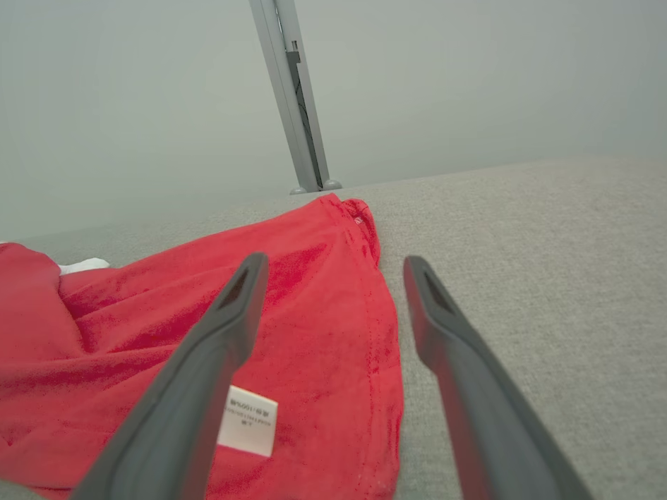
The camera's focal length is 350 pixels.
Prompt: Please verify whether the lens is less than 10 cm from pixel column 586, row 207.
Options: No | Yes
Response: No

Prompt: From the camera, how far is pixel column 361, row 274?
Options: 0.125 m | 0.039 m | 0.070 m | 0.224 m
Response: 0.224 m

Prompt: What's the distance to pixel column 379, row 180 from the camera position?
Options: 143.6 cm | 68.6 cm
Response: 68.6 cm

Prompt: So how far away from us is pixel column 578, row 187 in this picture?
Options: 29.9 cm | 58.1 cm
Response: 29.9 cm

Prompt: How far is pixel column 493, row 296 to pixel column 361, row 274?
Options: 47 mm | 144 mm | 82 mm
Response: 82 mm

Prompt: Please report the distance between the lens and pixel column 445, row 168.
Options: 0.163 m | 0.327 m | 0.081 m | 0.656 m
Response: 0.656 m

